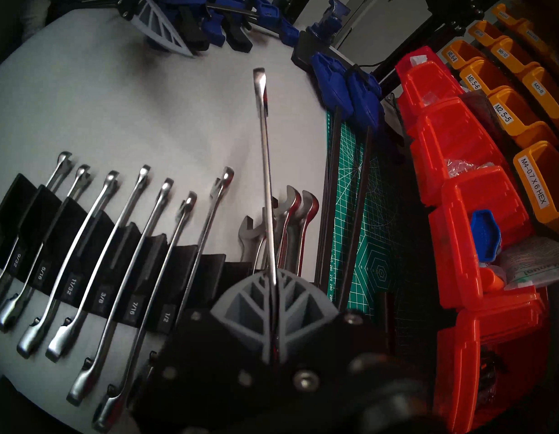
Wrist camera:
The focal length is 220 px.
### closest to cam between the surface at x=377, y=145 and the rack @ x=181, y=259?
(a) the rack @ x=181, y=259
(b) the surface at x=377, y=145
(a) the rack @ x=181, y=259

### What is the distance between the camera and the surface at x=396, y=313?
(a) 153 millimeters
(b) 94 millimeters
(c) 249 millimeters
(c) 249 millimeters

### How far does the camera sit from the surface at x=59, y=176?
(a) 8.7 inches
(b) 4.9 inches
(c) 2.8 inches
(b) 4.9 inches

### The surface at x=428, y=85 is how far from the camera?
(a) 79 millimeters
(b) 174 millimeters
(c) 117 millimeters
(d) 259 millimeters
(d) 259 millimeters

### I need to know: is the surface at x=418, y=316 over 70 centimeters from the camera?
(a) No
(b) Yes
(a) No

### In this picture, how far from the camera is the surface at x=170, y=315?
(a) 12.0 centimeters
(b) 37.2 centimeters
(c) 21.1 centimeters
(a) 12.0 centimeters

